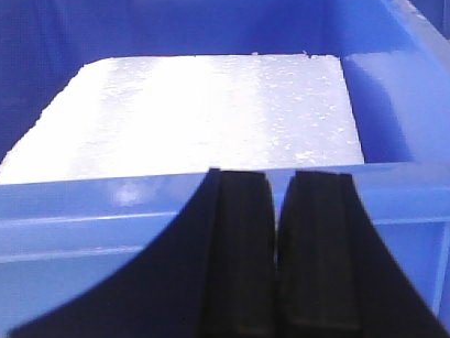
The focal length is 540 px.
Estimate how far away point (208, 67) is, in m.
0.504
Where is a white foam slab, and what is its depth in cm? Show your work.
Pixel: (139, 116)
Endpoints: (36, 122), (349, 105)
Size in the image = sqrt((349 - 36)**2 + (122 - 105)**2) = 313 px
Physical size ~ 24.7 cm
Depth = focal length * physical size / size in the image = 540 * 24.7 / 313 = 42.6 cm
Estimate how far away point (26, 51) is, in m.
0.535
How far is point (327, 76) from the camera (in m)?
0.478
